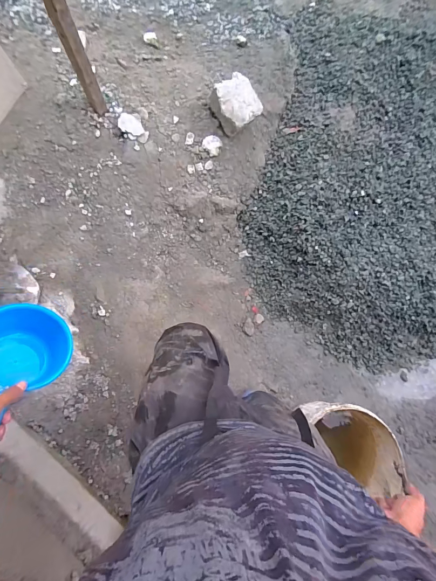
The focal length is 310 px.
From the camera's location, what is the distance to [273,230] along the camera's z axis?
4.728 feet

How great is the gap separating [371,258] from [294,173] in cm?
52.9

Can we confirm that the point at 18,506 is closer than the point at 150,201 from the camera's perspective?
Yes

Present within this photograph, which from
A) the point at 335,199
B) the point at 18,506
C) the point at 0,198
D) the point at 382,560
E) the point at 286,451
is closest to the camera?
the point at 382,560

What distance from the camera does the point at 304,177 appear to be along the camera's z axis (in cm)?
139.8

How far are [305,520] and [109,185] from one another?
1.316m

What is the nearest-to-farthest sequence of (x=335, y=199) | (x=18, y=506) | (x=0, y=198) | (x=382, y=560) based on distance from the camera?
1. (x=382, y=560)
2. (x=18, y=506)
3. (x=0, y=198)
4. (x=335, y=199)

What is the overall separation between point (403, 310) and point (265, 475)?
1361mm

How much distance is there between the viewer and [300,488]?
0.288 metres

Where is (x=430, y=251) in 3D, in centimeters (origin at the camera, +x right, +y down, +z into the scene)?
(99.6, -18.1, 142.7)

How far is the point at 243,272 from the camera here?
4.875 ft

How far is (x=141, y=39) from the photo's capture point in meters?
1.374

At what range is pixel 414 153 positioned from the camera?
1453 mm

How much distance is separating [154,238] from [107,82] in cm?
65.1

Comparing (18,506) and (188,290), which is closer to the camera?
(18,506)

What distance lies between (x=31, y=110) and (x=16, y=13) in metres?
0.459

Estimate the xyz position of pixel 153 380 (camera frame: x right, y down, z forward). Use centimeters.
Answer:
(-13.2, 18.5, 62.6)

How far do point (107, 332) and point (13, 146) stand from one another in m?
0.835

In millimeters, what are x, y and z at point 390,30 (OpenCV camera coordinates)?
(832, -1254, 1472)

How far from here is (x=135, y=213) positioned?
51.59 inches

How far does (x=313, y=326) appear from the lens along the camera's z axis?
1471 mm

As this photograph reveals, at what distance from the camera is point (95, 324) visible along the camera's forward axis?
123.3cm

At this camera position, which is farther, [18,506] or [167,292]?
[167,292]
